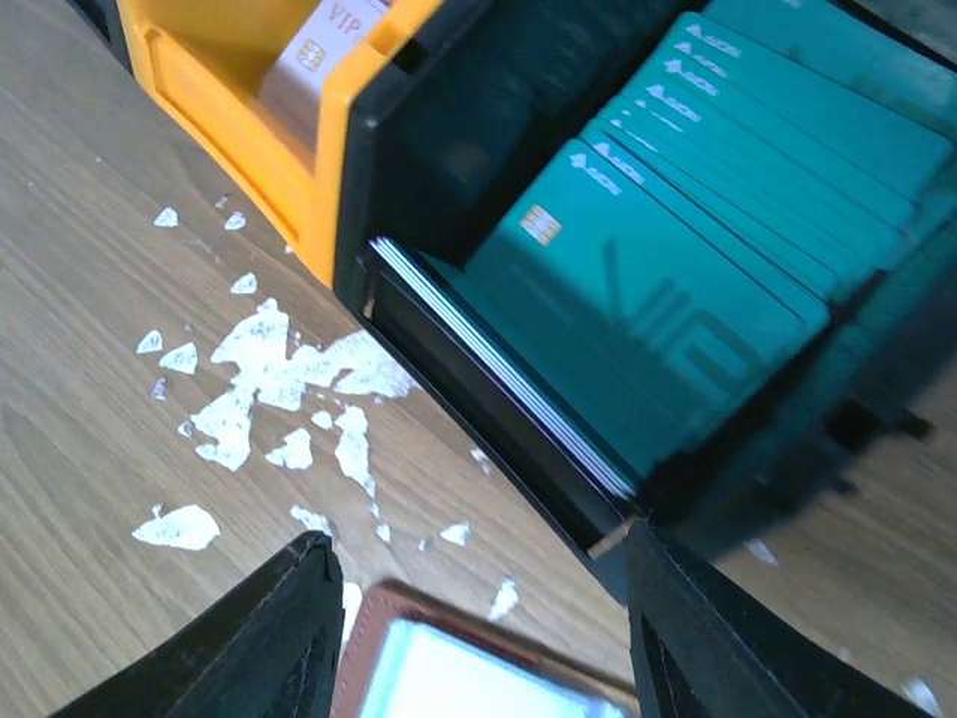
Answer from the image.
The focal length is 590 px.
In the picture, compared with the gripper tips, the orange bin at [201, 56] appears higher.
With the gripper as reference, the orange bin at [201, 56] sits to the left.
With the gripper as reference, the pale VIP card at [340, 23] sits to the left.
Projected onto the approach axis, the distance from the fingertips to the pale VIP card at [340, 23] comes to 17.5cm.
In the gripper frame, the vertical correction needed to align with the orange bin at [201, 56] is 7.8cm up.
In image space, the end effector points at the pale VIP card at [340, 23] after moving up.
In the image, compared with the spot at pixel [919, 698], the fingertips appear higher.
